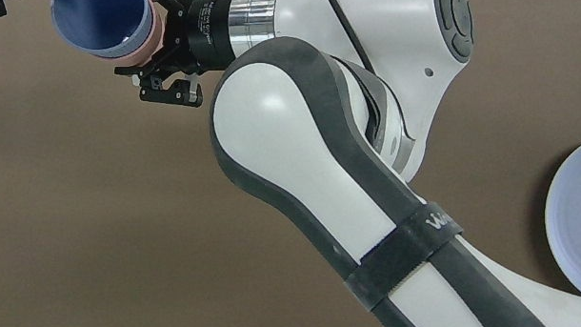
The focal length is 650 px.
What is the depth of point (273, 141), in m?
0.380
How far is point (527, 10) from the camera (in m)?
0.874
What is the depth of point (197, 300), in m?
0.827
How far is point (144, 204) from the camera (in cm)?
84.1
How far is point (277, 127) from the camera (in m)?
0.379
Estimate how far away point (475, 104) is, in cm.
85.2
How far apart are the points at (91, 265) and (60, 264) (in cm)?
4.0
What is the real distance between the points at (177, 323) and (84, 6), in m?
0.434
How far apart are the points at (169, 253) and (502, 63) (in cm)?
50.1
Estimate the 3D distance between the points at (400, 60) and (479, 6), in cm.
47.8
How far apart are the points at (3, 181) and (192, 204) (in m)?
0.246
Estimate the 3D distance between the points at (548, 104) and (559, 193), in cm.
11.4
